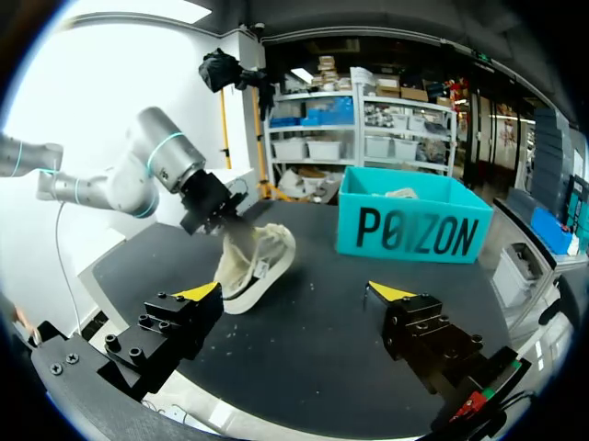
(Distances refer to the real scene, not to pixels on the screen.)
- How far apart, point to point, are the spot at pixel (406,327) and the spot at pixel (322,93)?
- About 2.49 metres.
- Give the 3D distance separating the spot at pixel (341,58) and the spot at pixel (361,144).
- It comes to 1.52 metres.
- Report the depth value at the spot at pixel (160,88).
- About 1.15 metres from the camera.
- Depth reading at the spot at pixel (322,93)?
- 1.99 metres.
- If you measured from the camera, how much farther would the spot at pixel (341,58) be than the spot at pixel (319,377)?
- Close to 1.91 metres.
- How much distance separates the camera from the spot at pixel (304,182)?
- That's 2.80 metres.
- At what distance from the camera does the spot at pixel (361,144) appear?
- Roughly 2.10 metres from the viewpoint.
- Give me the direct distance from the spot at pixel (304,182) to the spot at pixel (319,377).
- About 2.70 metres apart.
